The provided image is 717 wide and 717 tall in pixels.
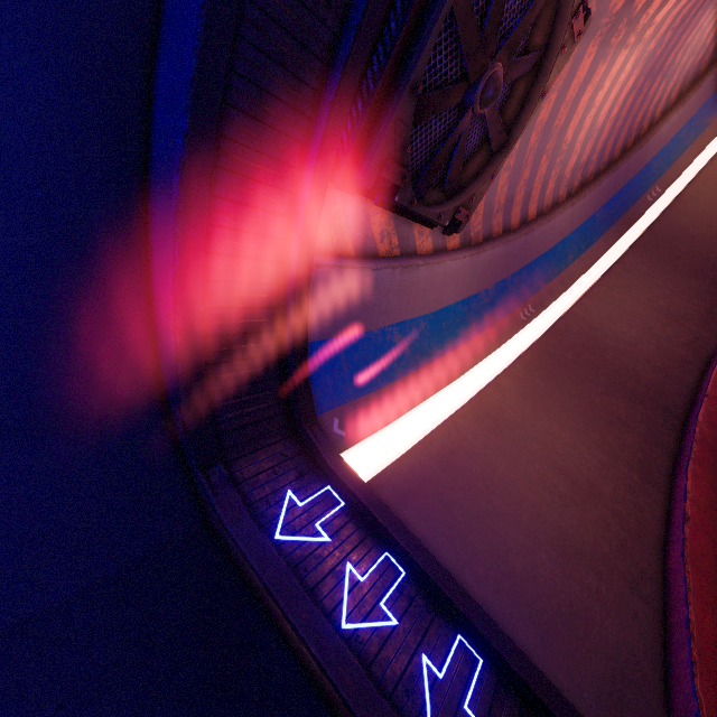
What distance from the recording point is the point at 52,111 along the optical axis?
3.70 m

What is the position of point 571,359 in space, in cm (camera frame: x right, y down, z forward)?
(940, 2, 1580)

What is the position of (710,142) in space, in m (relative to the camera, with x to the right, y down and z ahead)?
(25.08, -15.35, 25.52)

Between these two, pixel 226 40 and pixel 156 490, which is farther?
pixel 156 490

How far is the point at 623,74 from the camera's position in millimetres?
15078

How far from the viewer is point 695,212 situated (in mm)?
23406

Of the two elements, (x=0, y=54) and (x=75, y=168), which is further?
(x=75, y=168)

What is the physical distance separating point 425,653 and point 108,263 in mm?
6445

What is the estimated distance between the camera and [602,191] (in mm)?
20938

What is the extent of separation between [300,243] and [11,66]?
3.62m

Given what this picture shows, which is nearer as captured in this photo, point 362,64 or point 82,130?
point 82,130

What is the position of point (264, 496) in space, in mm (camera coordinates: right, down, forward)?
(-1434, 2121, 5496)

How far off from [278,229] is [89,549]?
4.94m

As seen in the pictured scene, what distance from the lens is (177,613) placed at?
3.89 meters

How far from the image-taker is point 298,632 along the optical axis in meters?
4.03

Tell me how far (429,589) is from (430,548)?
4.72 feet

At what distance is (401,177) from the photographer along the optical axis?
6996 mm

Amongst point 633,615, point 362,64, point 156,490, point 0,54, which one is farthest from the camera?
point 633,615

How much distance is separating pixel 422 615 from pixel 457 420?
240 inches

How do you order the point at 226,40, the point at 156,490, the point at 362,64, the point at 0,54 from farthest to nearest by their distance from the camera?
the point at 362,64 > the point at 156,490 > the point at 226,40 > the point at 0,54

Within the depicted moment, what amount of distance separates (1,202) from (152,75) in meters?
2.22

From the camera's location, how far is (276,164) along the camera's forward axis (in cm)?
543

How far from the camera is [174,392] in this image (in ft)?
16.0
